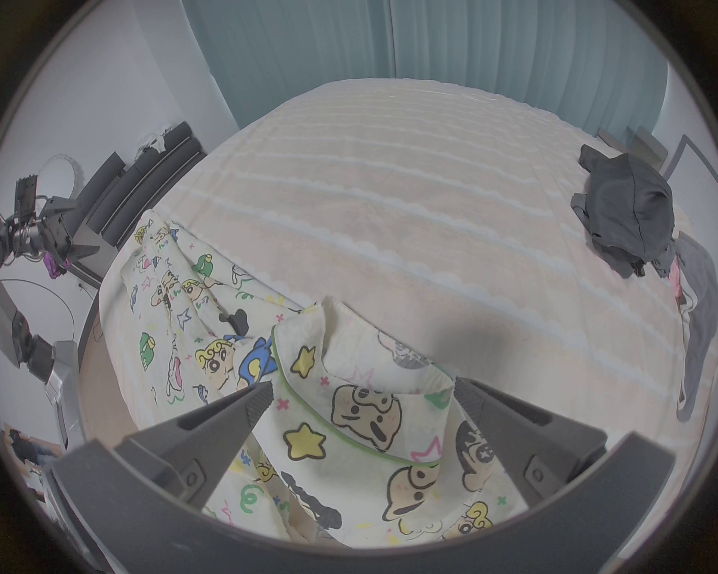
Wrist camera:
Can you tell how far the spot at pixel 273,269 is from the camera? 19.9 cm.
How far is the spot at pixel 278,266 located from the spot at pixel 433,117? 48.9 cm.
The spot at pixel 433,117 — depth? 35.0 cm.
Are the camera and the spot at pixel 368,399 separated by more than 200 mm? No.
